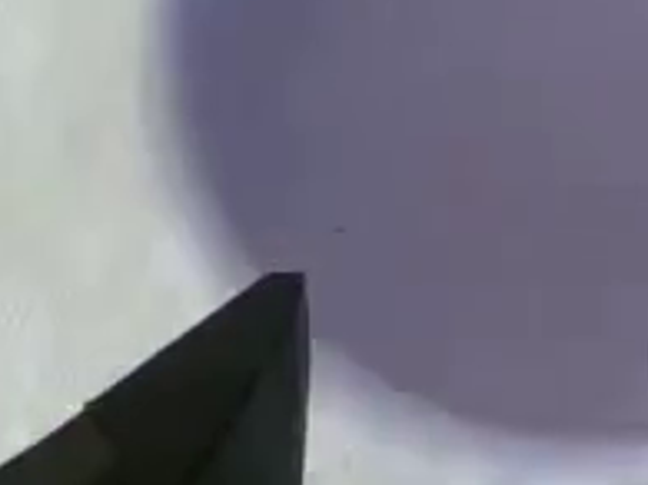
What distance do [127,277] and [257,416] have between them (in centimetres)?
20.8

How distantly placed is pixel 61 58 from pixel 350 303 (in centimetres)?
14.0

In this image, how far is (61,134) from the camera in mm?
292

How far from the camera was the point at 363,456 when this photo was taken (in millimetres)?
265

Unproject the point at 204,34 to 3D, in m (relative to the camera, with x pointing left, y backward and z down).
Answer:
(0.021, -0.195, -0.038)

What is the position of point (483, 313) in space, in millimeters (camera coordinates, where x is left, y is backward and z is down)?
(-29, -194, 13)

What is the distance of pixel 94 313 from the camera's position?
288 mm

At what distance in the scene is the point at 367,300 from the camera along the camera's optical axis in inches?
7.54

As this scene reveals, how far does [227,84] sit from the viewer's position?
0.196 metres

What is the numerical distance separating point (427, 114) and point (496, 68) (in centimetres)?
1.7

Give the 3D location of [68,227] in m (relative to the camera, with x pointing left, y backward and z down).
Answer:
(0.067, -0.291, -0.005)

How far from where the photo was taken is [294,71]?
0.656 feet

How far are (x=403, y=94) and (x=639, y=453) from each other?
0.254 feet

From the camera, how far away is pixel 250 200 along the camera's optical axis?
7.63 inches

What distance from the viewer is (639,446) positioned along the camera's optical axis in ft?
0.576

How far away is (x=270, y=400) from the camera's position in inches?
3.36
